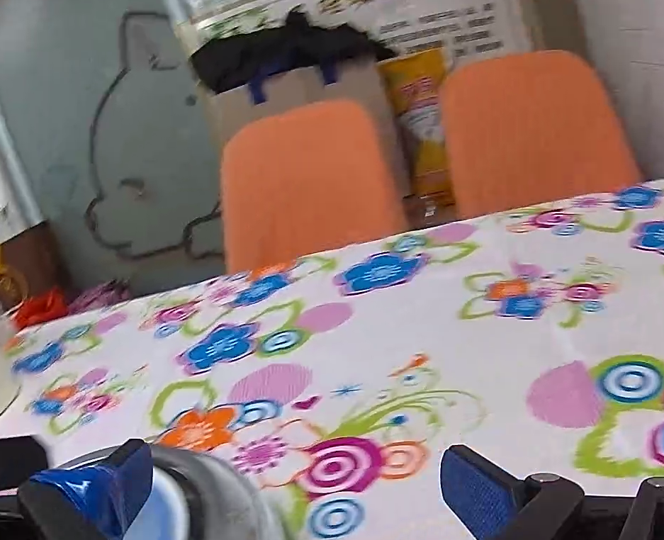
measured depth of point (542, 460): 23.2 centimeters.
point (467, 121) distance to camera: 94.7 centimeters.
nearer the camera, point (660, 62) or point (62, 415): Point (62, 415).
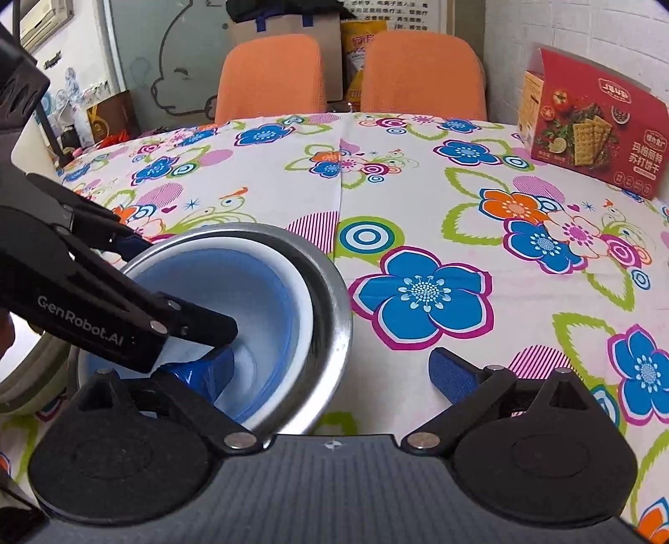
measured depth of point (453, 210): 24.8 centimeters.
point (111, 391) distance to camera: 6.6 centimeters.
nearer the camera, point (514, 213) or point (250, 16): Point (514, 213).
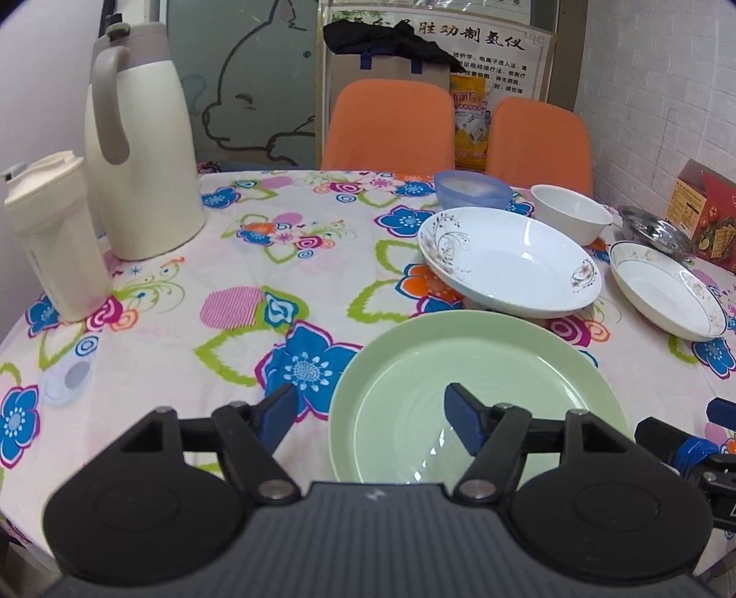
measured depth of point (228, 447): 7.2 centimeters.
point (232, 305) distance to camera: 25.8 centimeters.
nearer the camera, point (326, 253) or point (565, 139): Point (326, 253).
